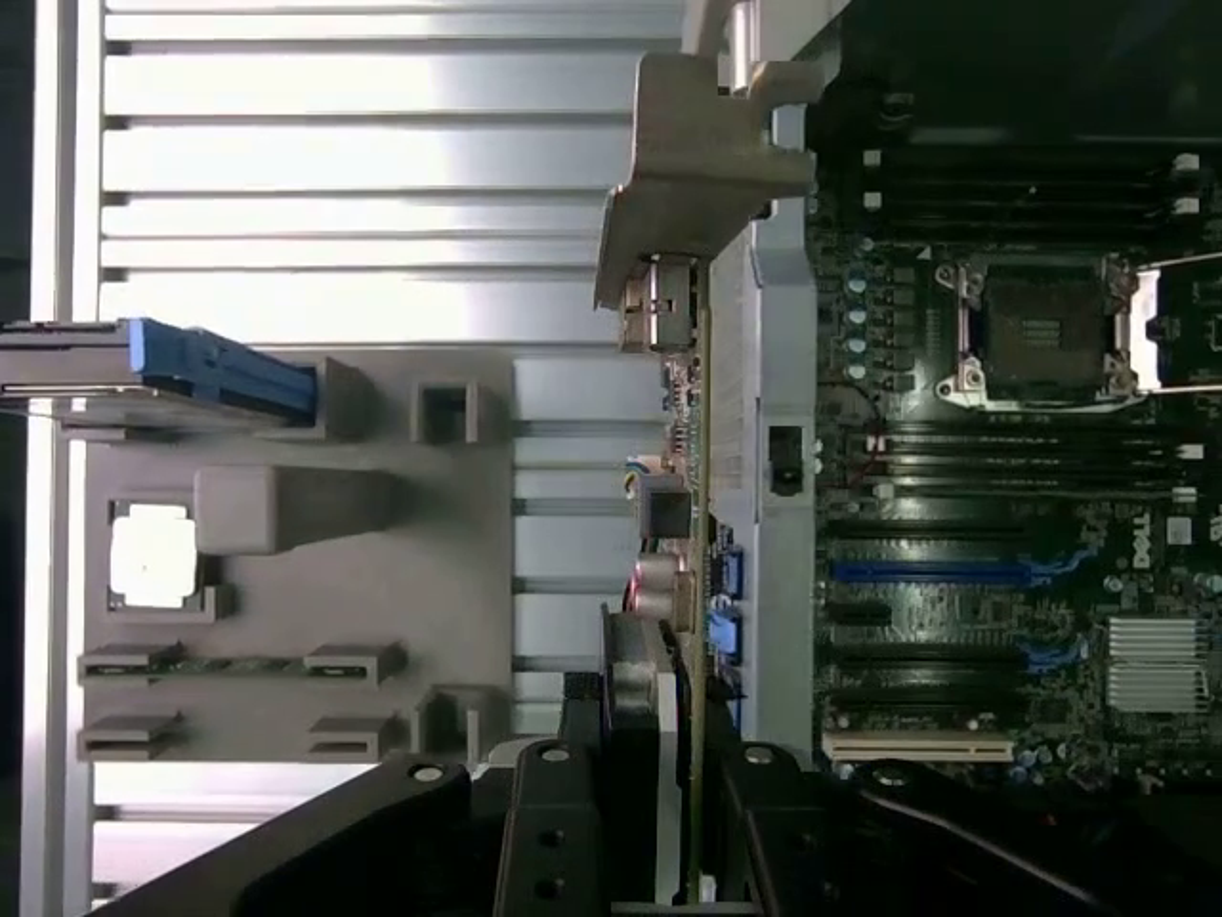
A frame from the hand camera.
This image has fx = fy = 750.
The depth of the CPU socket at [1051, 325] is 35.9 cm.
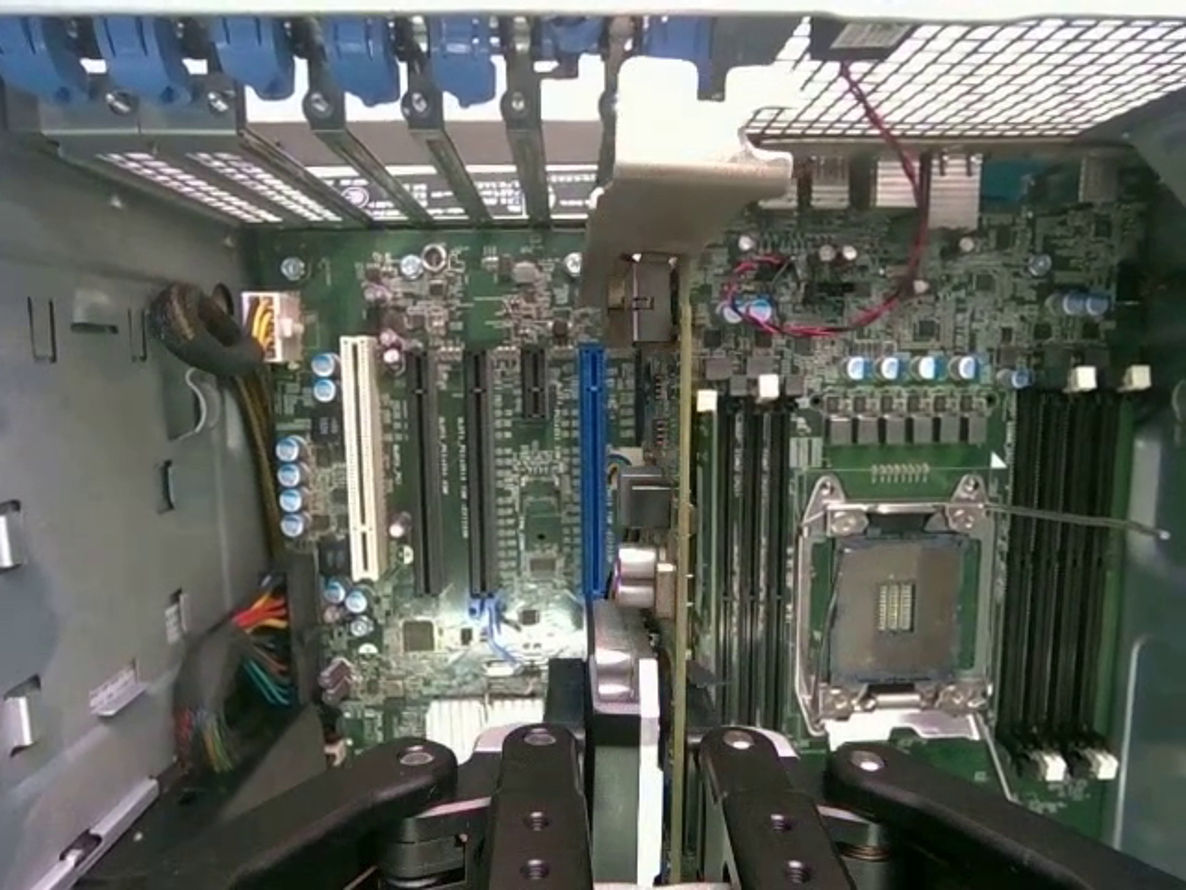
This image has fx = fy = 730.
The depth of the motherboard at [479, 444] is 26.6 cm.
